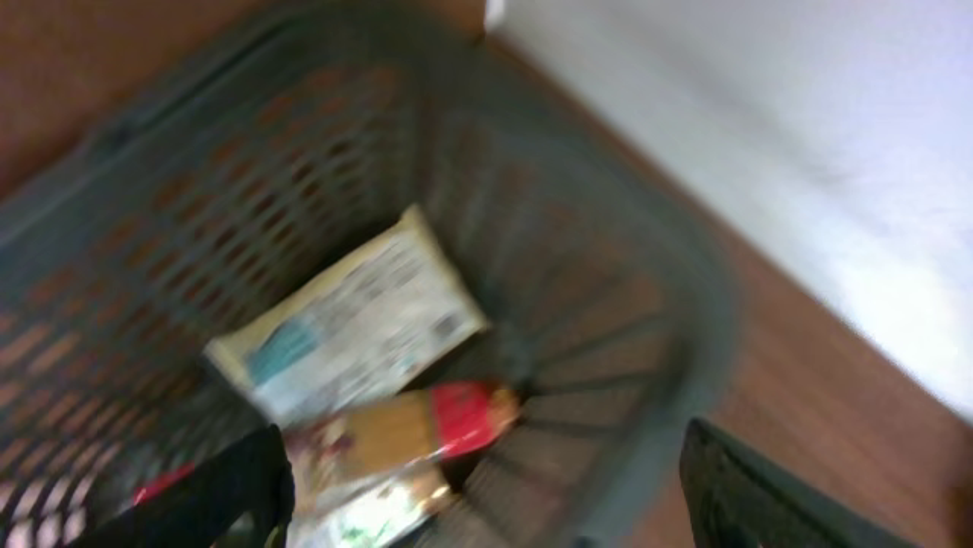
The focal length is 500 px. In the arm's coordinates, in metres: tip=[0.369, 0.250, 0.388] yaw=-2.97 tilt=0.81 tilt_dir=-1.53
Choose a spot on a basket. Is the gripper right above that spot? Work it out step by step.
Basket: pixel (336, 119)
Spot straight below the gripper: (435, 451)
Gap right in the image ≈ -0.082 m
Gap up in the image ≈ 0.221 m
Image right, in the arm's axes = (cos(yaw), sin(yaw)) = (cos(-2.97), sin(-2.97)) = (-0.985, -0.171)
Image up, in the arm's axes = (-sin(yaw), cos(yaw)) = (0.171, -0.985)
Move = gap right × image right + gap up × image up = -0.082 × (-0.985, -0.171) + 0.221 × (0.171, -0.985) = (0.119, -0.204) m
Target = tip + move = (0.369, 0.250) + (0.119, -0.204) = (0.488, 0.046) m
Length of the move = √(0.119² + (-0.204)²) = 0.236 m
Lined up (within 0.02 m)? 0.236 ≥ 0.02, so no
